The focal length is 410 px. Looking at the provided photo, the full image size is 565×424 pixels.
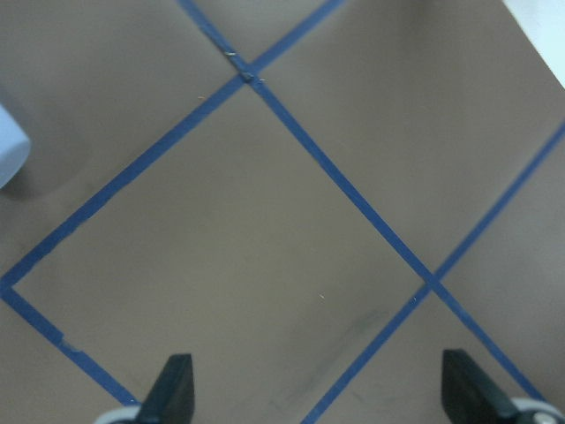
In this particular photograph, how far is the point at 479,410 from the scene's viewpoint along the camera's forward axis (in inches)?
4.62

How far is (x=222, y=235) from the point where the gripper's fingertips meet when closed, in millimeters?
178

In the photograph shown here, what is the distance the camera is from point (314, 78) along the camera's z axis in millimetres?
343

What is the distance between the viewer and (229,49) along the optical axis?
32.6 centimetres

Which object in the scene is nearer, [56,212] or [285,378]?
[56,212]

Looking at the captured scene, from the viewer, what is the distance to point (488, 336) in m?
0.381

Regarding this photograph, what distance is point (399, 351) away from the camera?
0.359 meters

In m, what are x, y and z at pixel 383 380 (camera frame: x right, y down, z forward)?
(0.087, 0.144, 0.355)

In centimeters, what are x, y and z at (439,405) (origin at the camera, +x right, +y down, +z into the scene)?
(14.0, 17.2, 36.8)

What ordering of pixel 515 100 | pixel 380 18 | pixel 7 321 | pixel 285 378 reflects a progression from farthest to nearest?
pixel 515 100 → pixel 380 18 → pixel 285 378 → pixel 7 321

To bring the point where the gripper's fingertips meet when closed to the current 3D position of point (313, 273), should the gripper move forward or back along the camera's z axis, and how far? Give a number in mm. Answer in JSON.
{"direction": "forward", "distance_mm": 180}

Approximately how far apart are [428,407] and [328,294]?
14.1cm

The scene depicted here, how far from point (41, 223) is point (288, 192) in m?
0.184

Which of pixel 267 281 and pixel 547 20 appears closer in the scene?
pixel 267 281

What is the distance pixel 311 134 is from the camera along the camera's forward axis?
34.2 cm

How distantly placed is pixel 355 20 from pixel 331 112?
0.275 feet

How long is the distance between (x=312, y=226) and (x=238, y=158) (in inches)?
3.25

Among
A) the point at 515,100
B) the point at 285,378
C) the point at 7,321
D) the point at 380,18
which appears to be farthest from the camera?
the point at 515,100

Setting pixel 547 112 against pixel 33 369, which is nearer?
pixel 33 369

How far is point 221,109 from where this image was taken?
1.063 ft

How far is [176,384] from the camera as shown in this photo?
125mm

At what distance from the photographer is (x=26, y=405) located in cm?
28.8

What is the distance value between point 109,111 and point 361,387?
30.1cm

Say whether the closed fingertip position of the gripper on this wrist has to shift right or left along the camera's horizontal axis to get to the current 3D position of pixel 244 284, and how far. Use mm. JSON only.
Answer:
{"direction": "left", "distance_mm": 44}

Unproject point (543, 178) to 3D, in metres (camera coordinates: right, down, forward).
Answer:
(0.254, -0.034, 0.399)

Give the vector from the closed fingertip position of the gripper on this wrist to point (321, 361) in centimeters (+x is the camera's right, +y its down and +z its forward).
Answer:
(2.0, 6.6, 18.1)

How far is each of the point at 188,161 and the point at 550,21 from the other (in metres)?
0.380
